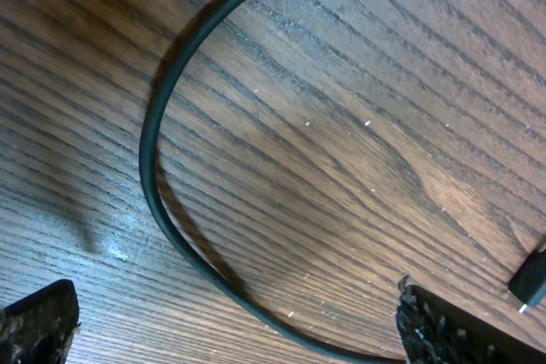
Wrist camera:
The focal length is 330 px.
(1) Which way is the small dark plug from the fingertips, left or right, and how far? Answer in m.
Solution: My estimate is 0.136 m to the right.
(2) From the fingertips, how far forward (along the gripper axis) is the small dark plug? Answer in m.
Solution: About 0.045 m, forward only.
